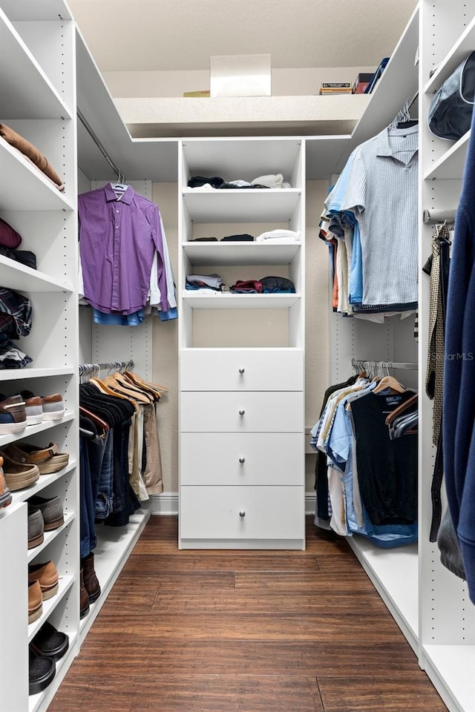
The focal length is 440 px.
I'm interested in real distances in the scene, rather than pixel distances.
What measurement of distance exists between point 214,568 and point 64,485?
95cm

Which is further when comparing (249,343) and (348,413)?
(249,343)

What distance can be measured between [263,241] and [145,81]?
53.5 inches

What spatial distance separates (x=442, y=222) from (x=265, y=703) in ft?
4.88

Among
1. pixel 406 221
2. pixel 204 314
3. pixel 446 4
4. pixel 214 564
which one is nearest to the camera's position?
pixel 446 4

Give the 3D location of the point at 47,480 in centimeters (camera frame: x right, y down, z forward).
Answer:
(-54, 35, 124)

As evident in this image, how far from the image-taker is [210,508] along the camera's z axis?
2232 mm

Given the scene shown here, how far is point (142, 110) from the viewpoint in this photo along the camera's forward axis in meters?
2.19

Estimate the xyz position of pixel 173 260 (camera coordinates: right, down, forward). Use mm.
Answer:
(-408, -607, 2791)

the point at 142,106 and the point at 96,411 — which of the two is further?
the point at 142,106

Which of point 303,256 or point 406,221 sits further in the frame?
point 303,256

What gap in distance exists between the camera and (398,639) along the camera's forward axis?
1511 mm

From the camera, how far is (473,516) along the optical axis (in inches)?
24.3

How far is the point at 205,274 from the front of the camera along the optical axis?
2.68 m

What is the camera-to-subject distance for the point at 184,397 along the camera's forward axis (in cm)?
224

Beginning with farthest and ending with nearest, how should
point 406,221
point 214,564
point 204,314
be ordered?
point 204,314
point 214,564
point 406,221

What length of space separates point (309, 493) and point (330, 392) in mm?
744

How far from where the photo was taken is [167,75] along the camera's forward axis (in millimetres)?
2709

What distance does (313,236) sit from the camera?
8.92ft

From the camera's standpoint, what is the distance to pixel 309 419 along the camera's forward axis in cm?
273

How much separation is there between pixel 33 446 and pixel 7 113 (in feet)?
3.53

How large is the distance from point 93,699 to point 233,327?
192 cm

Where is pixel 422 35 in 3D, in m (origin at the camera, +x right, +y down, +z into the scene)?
(0.55, -0.96, 1.31)
